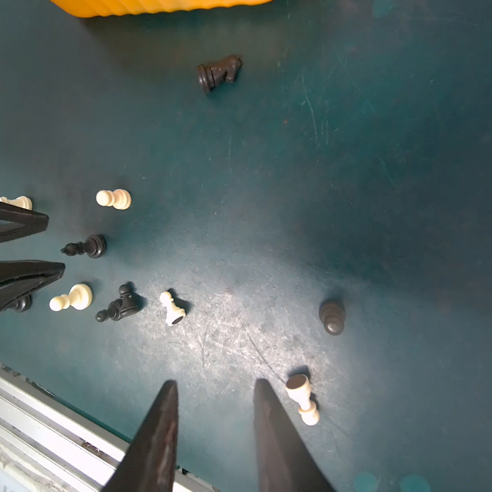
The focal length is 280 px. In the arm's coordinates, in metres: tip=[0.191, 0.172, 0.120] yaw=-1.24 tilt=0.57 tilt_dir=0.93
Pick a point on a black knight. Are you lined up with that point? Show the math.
Black knight: pixel (219, 73)
Going straight down, the gripper lands at: (261, 316)
Gap right in the picture: about -0.029 m
Gap up in the picture: about 0.163 m
Picture right, in the arm's axes = (cos(yaw), sin(yaw)) = (cos(-1.24), sin(-1.24)) = (0.325, -0.946)
Picture up, in the arm's axes = (-sin(yaw), cos(yaw)) = (0.946, 0.325)
Move = gap right * picture right + gap up * picture up = -0.029 * (0.325, -0.946) + 0.163 * (0.946, 0.325) = (0.145, 0.080) m
New position = tip + move = (0.191, 0.172) + (0.145, 0.080) = (0.336, 0.252) m
Distance to move = sqrt(0.145^2 + 0.080^2) = 0.166 m
Lined up (within 0.02 m)? 0.166 >= 0.02, so no
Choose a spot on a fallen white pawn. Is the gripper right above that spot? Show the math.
Fallen white pawn: pixel (301, 396)
Going straight down, the gripper lands at: (261, 316)
Gap right in the picture: about 0.028 m
Gap up in the picture: about -0.044 m
Picture right, in the arm's axes = (cos(yaw), sin(yaw)) = (cos(-1.24), sin(-1.24)) = (0.325, -0.946)
Picture up, in the arm's axes = (-sin(yaw), cos(yaw)) = (0.946, 0.325)
Move = gap right * picture right + gap up * picture up = 0.028 * (0.325, -0.946) + (-0.044) * (0.946, 0.325) = (-0.033, -0.041) m
New position = tip + move = (0.191, 0.172) + (-0.033, -0.041) = (0.158, 0.131) m
Distance to move = sqrt((-0.033)^2 + (-0.041)^2) = 0.053 m
Lined up (within 0.02 m)? 0.053 >= 0.02, so no
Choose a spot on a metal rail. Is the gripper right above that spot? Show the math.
Metal rail: pixel (30, 409)
Going straight down, the gripper lands at: (261, 316)
Gap right in the picture: about -0.236 m
Gap up in the picture: about -0.111 m
Picture right, in the arm's axes = (cos(yaw), sin(yaw)) = (cos(-1.24), sin(-1.24)) = (0.325, -0.946)
Picture up, in the arm's axes = (-sin(yaw), cos(yaw)) = (0.946, 0.325)
Move = gap right * picture right + gap up * picture up = -0.236 * (0.325, -0.946) + (-0.111) * (0.946, 0.325) = (-0.182, 0.187) m
New position = tip + move = (0.191, 0.172) + (-0.182, 0.187) = (0.009, 0.359) m
Distance to move = sqrt((-0.182)^2 + 0.187^2) = 0.261 m
Lined up (within 0.02 m)? 0.261 >= 0.02, so no
